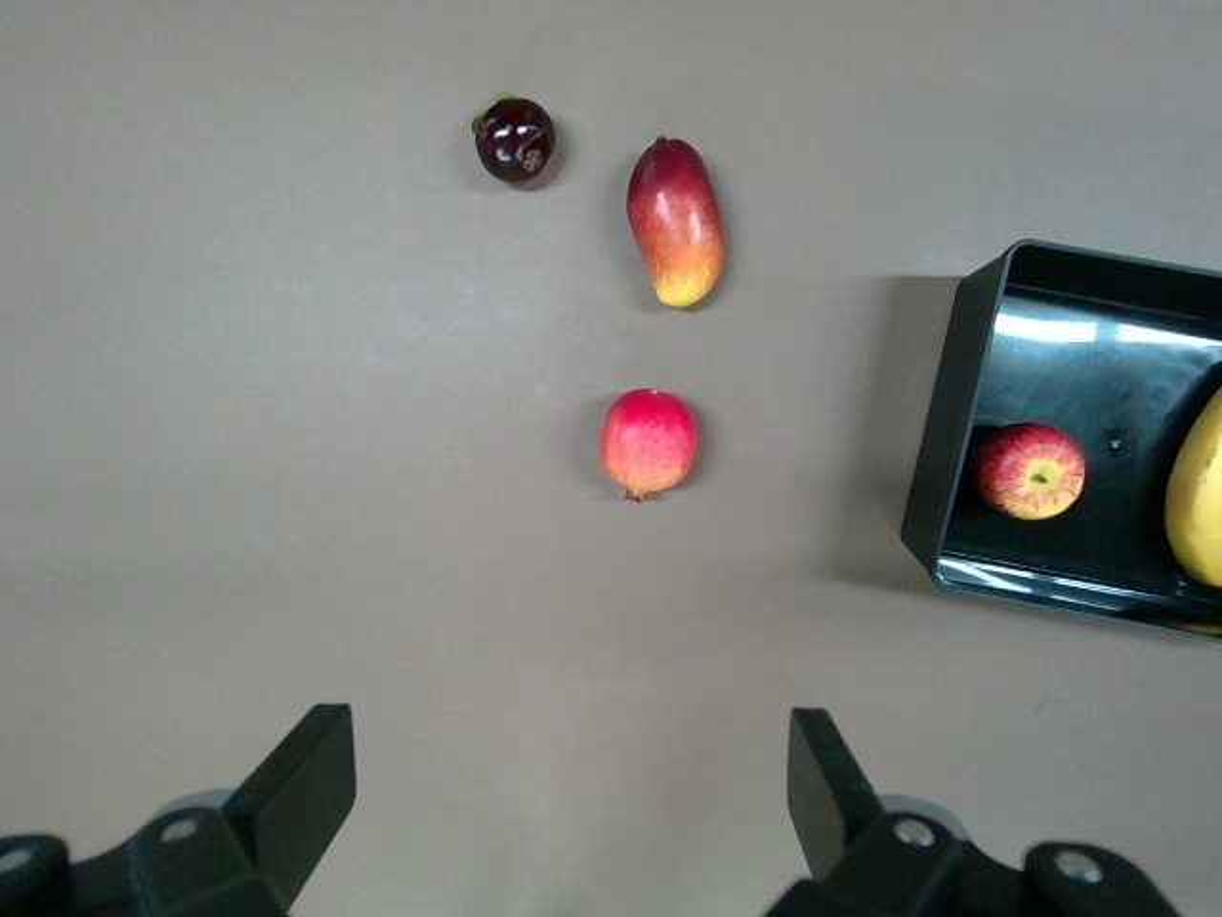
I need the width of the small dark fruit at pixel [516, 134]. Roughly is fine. 6 cm.
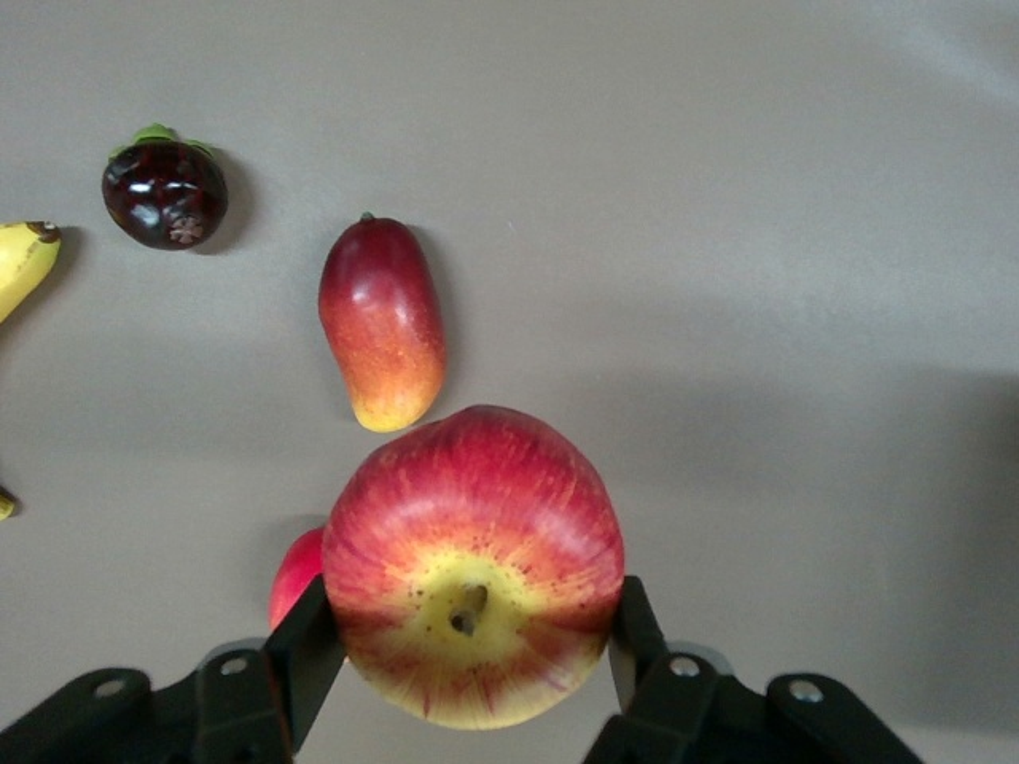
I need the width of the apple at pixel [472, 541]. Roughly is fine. 7 cm.
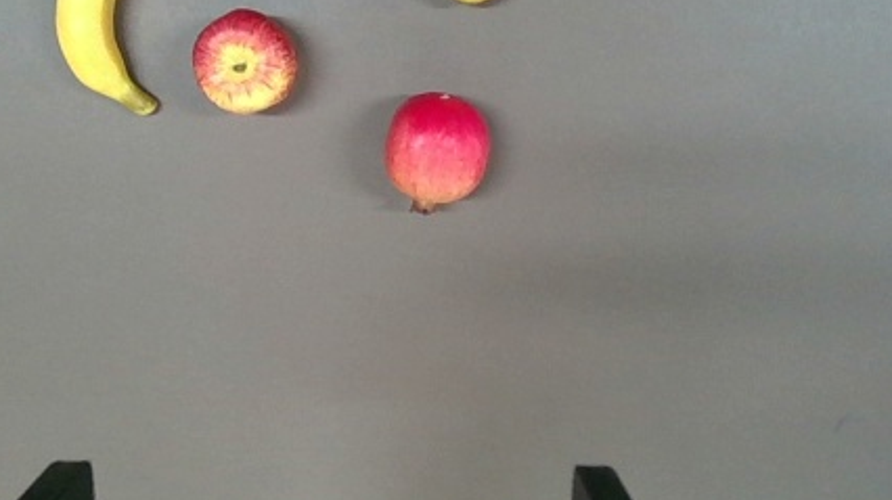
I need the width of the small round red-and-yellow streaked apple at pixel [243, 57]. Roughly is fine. 7 cm.
